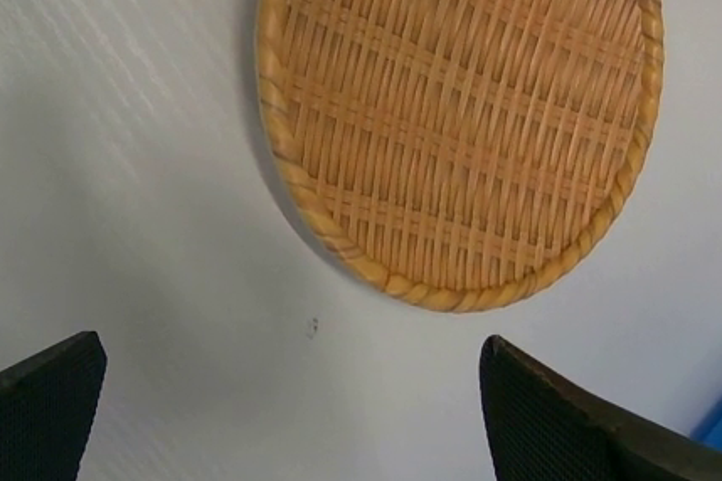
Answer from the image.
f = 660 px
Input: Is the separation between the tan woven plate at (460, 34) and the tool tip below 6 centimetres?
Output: no
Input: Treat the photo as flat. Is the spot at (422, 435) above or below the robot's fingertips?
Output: below
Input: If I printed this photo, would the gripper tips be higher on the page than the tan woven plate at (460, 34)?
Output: no
